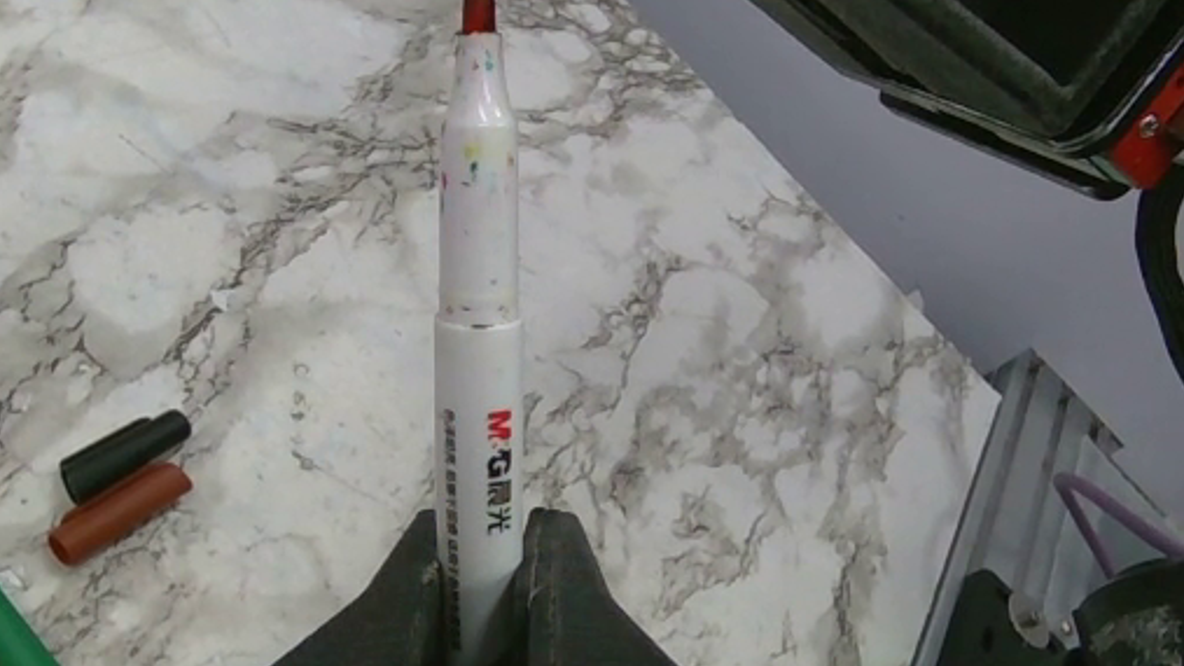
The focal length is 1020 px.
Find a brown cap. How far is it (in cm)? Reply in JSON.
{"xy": [145, 494], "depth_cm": 29.5}
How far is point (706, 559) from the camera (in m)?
0.421
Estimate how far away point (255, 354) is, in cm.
35.2
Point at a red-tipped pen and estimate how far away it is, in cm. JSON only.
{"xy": [475, 19], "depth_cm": 10.1}
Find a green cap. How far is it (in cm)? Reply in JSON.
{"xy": [15, 662], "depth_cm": 25.6}
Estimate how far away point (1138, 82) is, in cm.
10.0
